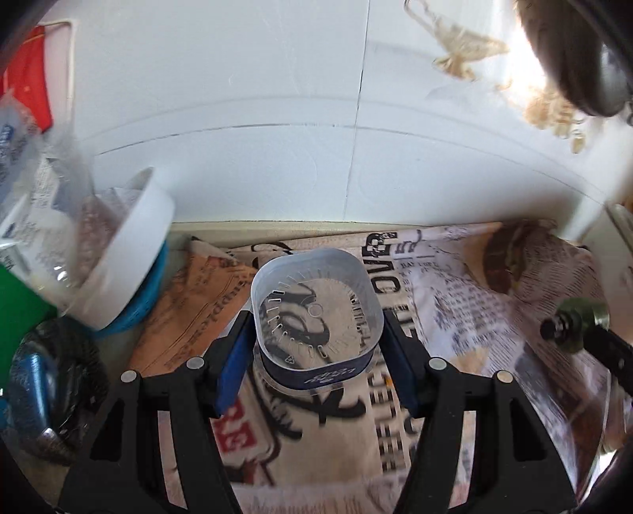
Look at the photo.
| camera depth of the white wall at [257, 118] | 21 cm |
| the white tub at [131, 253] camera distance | 16 cm |
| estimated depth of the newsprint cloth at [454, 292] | 29 cm |
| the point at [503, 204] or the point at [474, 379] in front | the point at [474, 379] |
